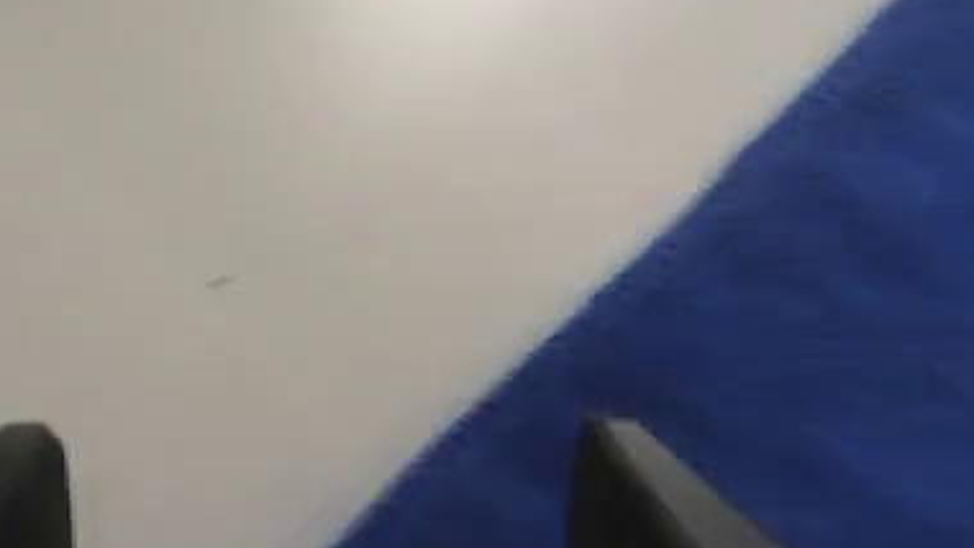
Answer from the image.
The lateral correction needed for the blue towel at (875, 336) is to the right.
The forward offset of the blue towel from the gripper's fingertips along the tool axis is 12.0 centimeters.
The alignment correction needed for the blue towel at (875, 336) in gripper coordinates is 10.9 centimeters to the right and 4.4 centimeters down.
